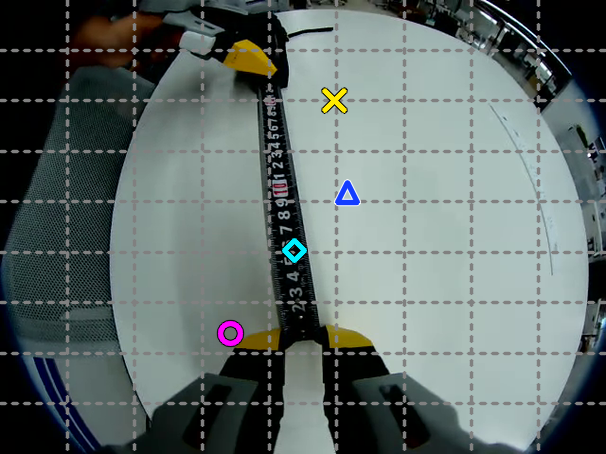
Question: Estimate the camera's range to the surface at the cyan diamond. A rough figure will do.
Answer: 120 mm

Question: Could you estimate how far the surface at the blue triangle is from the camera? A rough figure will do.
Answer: 145 mm

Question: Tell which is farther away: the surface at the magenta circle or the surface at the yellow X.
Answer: the surface at the yellow X

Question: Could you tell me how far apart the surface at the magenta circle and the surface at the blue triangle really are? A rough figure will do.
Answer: 136 mm

